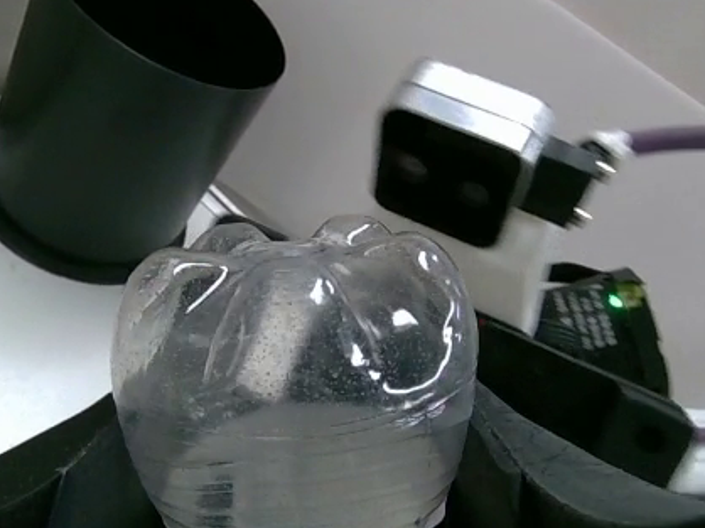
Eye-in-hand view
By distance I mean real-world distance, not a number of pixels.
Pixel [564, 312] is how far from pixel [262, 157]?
68.4 centimeters
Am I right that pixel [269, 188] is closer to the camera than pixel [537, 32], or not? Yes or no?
no
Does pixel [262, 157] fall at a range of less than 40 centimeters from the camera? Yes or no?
no
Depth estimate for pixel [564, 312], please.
24.3 centimeters
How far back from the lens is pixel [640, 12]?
69.3 centimeters
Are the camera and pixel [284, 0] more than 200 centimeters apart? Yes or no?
no
